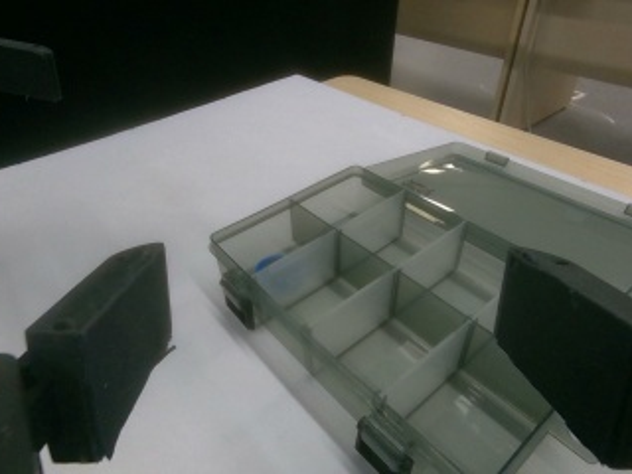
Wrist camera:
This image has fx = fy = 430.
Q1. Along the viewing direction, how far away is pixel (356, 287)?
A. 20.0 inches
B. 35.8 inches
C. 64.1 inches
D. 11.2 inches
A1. D.

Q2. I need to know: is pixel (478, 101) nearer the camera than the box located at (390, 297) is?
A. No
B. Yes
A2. A.

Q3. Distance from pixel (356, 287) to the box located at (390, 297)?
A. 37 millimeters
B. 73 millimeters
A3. A.

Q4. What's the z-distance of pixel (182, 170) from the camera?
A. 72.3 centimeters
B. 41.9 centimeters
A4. B.

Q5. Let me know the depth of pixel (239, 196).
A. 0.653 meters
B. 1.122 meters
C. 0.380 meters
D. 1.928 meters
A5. C.

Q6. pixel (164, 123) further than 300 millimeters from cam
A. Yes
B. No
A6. A.

